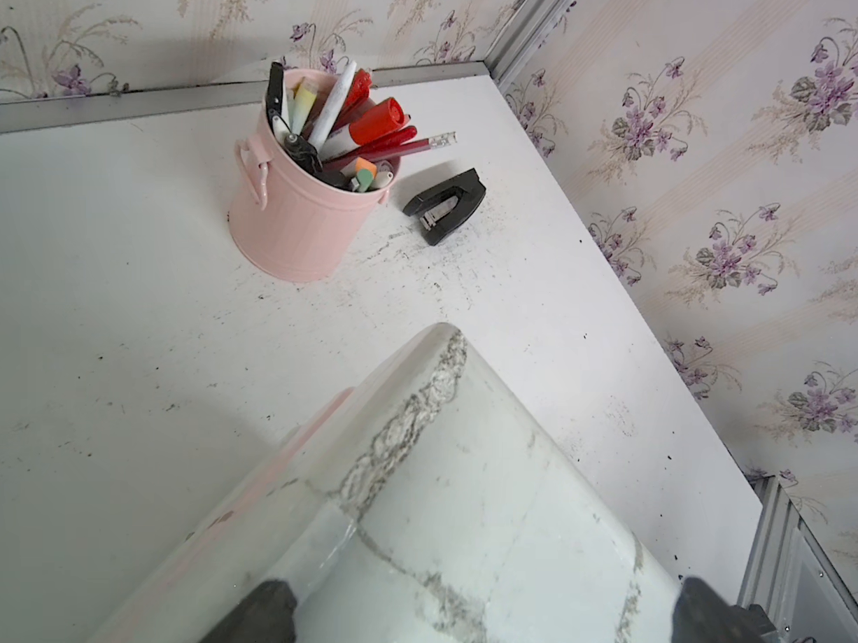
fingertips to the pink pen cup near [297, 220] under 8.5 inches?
no

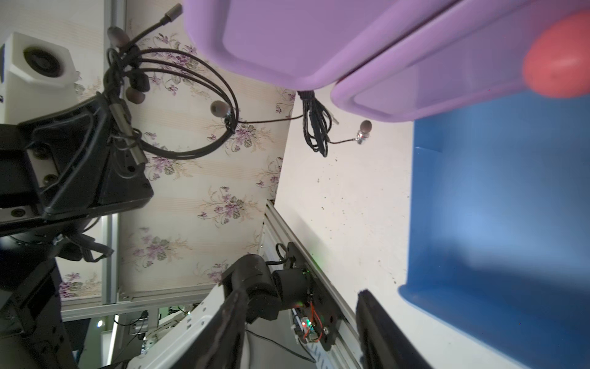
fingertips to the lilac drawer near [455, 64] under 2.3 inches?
no

